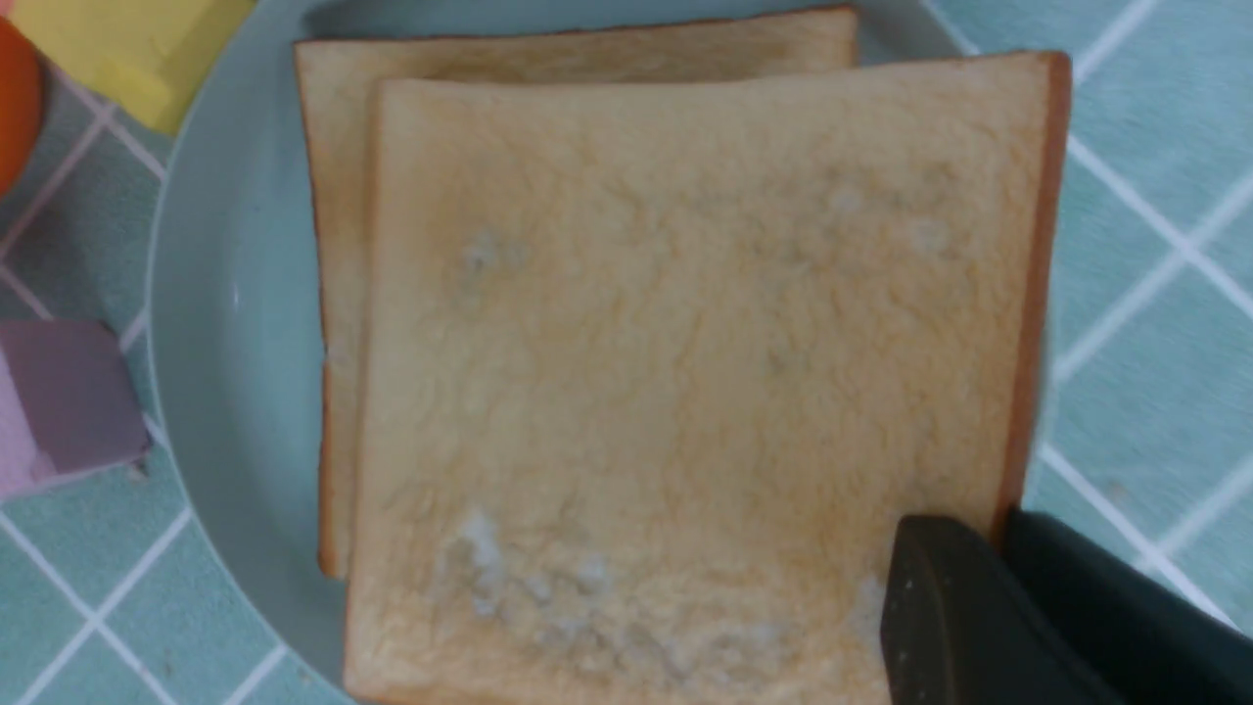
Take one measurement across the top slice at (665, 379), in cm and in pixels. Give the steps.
Real span ≈ 9.7 cm
Edges: (364, 379), (1037, 379)
Span in pixels = 1037 - 364 = 673 px
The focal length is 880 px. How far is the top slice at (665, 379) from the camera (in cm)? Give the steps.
Distance = focal length * real span / span in pixels = 880 * 9.7 / 673 = 12.7 cm
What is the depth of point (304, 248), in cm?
20.5
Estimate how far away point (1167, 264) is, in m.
0.18
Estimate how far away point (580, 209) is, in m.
0.13
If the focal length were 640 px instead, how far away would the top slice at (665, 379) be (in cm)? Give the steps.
Distance = focal length * real span / span in pixels = 640 * 9.7 / 673 = 9.2 cm
